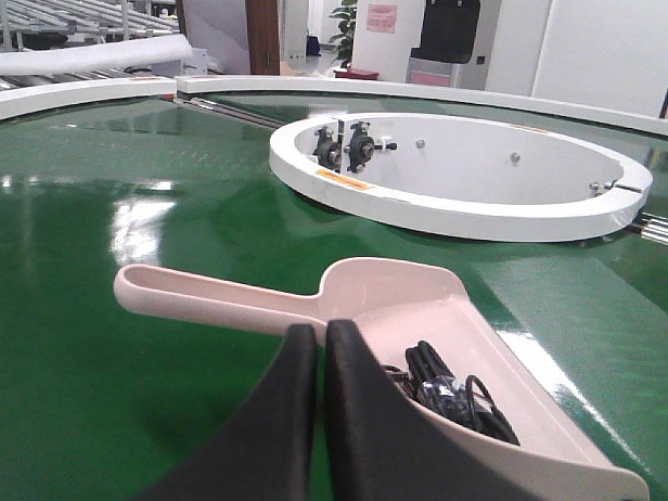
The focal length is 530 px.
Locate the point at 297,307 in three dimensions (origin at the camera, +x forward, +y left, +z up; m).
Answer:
(0.337, 0.023, -0.035)

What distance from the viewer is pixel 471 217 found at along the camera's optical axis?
613 mm

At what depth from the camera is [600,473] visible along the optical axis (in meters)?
0.279

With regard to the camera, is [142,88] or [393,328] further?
[142,88]

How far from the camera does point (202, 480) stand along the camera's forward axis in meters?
0.064

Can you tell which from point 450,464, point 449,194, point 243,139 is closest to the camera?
point 450,464

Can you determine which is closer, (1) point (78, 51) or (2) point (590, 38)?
(1) point (78, 51)

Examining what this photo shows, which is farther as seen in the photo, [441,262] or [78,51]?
[78,51]

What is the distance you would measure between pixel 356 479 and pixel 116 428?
0.292 meters

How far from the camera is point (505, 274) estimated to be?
55.9 centimetres

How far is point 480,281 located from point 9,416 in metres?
0.406

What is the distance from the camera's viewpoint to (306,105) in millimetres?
1405

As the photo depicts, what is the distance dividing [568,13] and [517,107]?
7.393 feet

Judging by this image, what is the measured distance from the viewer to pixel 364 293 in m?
0.430

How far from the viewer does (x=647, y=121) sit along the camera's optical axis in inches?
56.49

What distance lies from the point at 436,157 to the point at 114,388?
939mm

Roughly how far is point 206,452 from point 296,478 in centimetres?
1.4

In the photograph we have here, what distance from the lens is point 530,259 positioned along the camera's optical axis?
593 mm

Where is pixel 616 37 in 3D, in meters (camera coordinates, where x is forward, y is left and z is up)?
(3.255, -1.699, 1.285)

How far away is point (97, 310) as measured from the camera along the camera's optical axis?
1.400ft

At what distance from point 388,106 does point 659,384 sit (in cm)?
120.5

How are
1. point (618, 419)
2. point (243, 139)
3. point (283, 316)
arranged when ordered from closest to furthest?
1. point (283, 316)
2. point (618, 419)
3. point (243, 139)

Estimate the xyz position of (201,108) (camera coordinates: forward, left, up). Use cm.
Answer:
(120.8, 30.4, 32.3)
